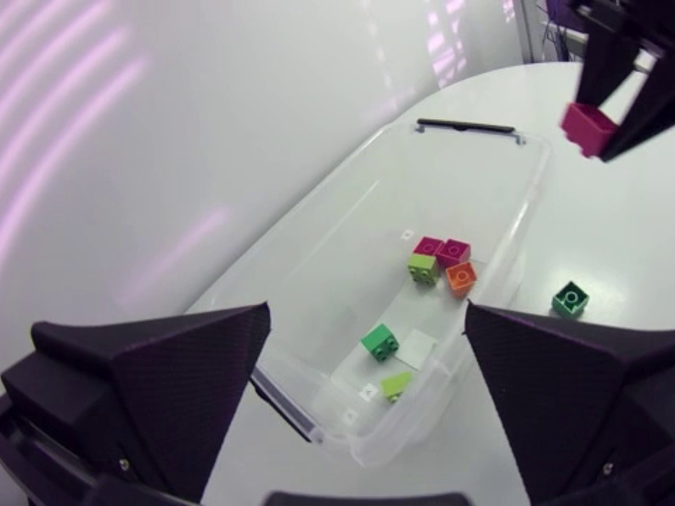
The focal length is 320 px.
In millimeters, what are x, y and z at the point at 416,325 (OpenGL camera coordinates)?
(91, -85, -357)

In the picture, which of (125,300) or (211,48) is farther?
(125,300)

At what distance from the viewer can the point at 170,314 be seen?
0.549 meters

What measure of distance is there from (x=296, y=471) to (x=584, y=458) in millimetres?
339

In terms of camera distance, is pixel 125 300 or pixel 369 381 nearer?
pixel 369 381

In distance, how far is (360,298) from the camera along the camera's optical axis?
0.358 metres

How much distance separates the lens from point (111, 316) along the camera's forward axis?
0.470m

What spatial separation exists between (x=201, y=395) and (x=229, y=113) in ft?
1.746

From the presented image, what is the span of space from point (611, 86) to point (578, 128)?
0.052m

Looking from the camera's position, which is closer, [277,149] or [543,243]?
[543,243]

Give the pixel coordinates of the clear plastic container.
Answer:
[350,197]

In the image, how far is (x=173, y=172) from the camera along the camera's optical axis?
472 mm

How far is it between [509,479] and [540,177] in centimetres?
26.5

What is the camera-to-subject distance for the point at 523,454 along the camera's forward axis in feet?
0.199

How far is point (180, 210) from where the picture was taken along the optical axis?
50.3 centimetres

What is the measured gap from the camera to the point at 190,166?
48.8 cm

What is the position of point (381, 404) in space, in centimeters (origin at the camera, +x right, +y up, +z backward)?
(4.4, -16.2, -31.1)

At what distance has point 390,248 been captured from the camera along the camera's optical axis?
1.217 ft
